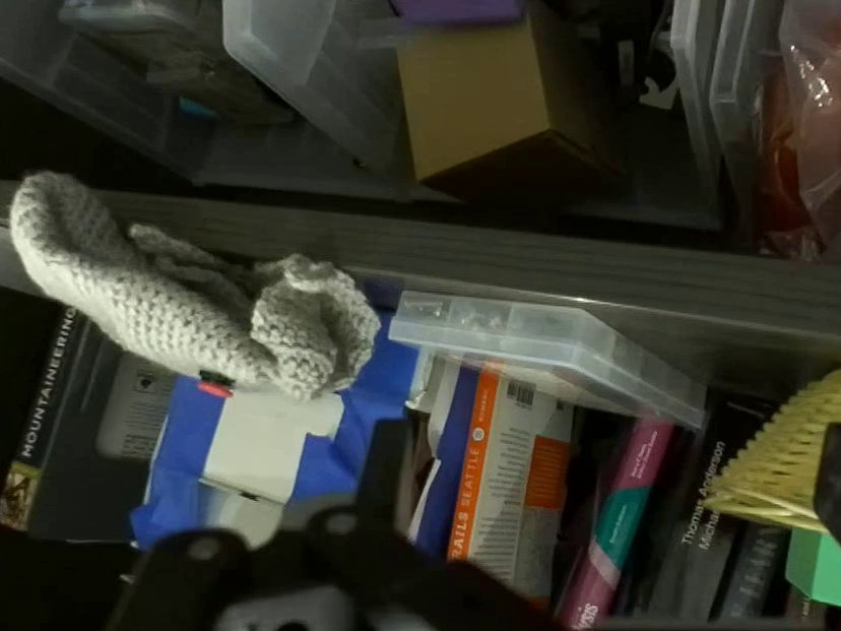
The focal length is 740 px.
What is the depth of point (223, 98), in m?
0.68
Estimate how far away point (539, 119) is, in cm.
44.9
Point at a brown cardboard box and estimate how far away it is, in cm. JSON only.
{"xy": [504, 87], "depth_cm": 46.1}
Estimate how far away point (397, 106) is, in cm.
60.2
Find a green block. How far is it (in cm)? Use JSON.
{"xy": [825, 575], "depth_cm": 27.5}
